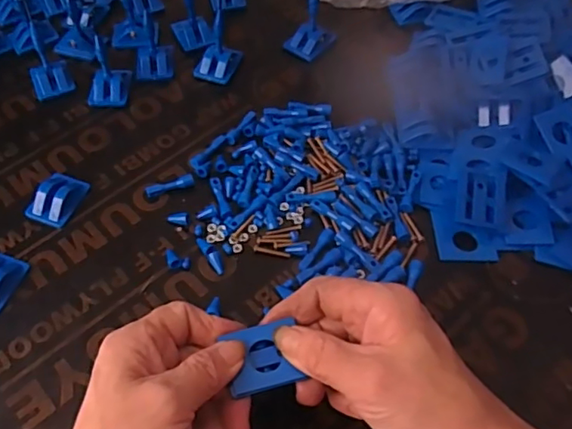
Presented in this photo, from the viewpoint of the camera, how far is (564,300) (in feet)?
1.319

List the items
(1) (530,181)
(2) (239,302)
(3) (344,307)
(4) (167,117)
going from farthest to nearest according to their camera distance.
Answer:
1. (4) (167,117)
2. (1) (530,181)
3. (2) (239,302)
4. (3) (344,307)

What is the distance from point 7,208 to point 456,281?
341 mm

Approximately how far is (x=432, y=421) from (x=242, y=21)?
1.420 ft

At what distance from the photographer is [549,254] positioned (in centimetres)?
41.9

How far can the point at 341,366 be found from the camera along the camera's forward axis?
0.902ft

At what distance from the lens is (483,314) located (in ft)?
1.287

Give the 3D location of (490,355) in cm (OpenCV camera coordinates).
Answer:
(12.9, 9.1, 37.6)

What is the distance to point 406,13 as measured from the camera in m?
0.568

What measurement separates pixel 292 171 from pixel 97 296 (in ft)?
0.581

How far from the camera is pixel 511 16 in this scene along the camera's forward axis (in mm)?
546

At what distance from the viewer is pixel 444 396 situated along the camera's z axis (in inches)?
10.23

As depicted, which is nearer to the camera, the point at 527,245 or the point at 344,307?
the point at 344,307

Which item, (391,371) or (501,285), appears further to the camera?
(501,285)

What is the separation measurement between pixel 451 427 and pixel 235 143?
0.927 ft

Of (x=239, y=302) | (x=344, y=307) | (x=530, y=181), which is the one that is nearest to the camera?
(x=344, y=307)

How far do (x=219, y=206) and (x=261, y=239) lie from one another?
0.042m

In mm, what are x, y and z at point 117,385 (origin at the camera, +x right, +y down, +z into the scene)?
(-79, 80, 256)

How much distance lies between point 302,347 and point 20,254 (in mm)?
233

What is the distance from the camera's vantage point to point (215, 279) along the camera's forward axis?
0.397m

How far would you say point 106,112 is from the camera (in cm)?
48.5

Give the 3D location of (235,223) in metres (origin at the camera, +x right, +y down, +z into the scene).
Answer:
(-0.039, 0.007, 0.420)

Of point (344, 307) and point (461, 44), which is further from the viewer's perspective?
point (461, 44)
